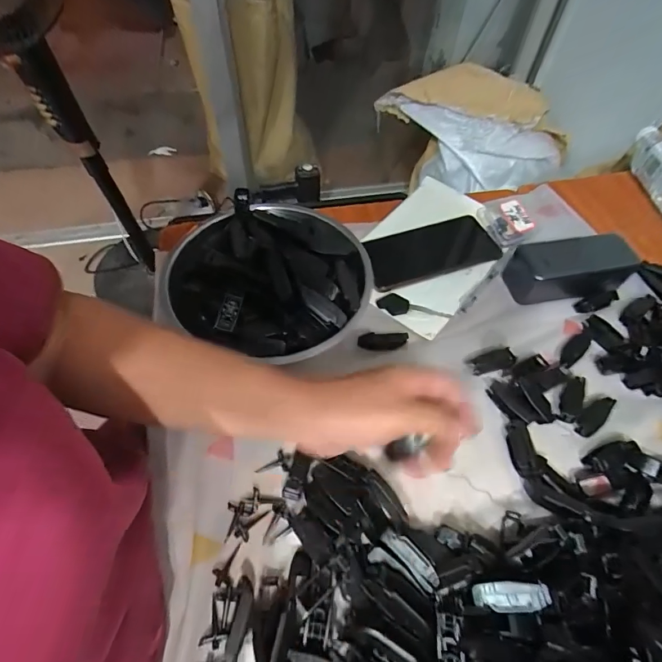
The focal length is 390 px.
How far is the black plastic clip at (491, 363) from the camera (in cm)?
40.5
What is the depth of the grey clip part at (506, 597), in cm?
27.0
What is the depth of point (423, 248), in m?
0.481
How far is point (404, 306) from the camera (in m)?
0.437
